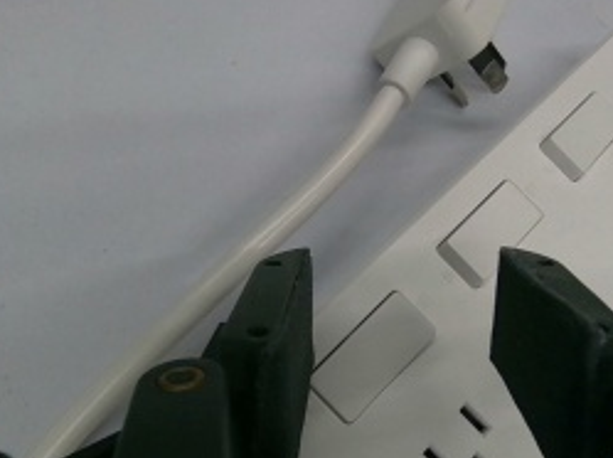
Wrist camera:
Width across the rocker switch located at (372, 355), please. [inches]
Around 0.6 in across.
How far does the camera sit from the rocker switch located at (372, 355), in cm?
Its depth is about 11.9 cm.
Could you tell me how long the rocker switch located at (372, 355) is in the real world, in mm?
Maybe 29 mm.
